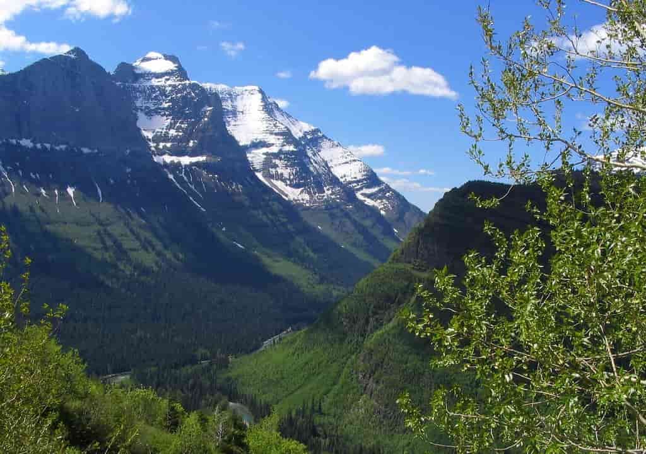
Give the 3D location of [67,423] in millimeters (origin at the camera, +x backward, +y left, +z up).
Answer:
(-48625, 25786, -19826)

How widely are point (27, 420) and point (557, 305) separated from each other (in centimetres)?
1970

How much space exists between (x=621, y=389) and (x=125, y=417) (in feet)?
180

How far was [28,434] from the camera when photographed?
18.3 metres

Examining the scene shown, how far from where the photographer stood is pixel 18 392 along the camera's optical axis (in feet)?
59.7

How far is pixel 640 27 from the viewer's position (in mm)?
15570

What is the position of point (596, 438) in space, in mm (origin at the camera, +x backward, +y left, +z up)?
(-12602, -7162, -5535)

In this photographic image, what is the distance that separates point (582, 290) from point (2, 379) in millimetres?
19258

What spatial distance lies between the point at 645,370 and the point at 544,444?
3925 millimetres

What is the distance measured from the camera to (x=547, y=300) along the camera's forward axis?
13.3 m

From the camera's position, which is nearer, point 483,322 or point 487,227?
point 483,322

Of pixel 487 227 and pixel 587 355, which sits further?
pixel 487 227

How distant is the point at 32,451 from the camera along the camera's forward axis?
18.2m

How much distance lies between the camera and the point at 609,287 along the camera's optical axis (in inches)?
495

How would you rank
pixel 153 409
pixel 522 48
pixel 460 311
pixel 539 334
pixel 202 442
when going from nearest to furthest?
pixel 539 334 → pixel 460 311 → pixel 522 48 → pixel 202 442 → pixel 153 409

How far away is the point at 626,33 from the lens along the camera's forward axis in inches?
645

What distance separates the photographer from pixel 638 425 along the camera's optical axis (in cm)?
1296

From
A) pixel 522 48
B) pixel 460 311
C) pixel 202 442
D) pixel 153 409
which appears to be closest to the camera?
pixel 460 311

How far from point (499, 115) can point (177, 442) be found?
57718 mm

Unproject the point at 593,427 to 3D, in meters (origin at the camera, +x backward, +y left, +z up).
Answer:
(-12.67, -7.12, -5.27)

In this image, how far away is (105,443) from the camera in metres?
49.2

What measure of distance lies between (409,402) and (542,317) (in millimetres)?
5372

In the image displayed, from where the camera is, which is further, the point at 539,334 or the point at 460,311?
the point at 460,311
